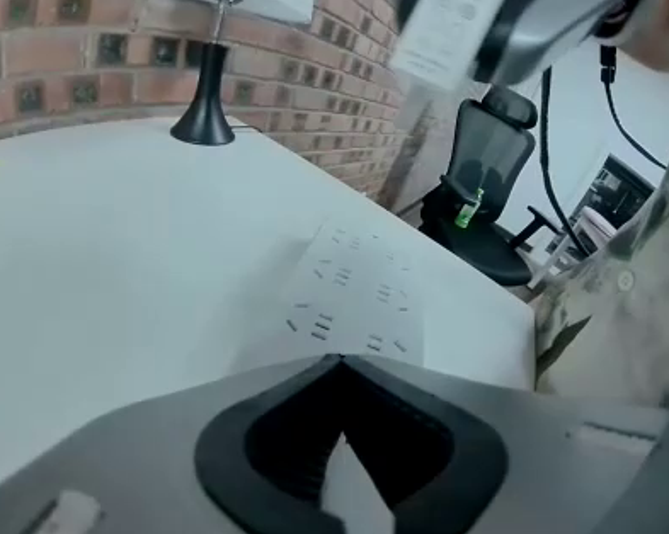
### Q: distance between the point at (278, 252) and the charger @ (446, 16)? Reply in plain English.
The 3D distance between the point at (278, 252) and the charger @ (446, 16) comes to 18 centimetres.

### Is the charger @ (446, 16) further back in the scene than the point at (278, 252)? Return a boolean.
False

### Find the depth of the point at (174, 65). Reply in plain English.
The point at (174, 65) appears at a camera distance of 29 centimetres.

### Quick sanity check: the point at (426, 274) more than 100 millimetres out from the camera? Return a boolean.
True

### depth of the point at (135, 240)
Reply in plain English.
From the viewpoint of this photo, the point at (135, 240) is 16 centimetres away.

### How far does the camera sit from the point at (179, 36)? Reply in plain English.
The camera sees the point at (179, 36) at a depth of 26 centimetres.

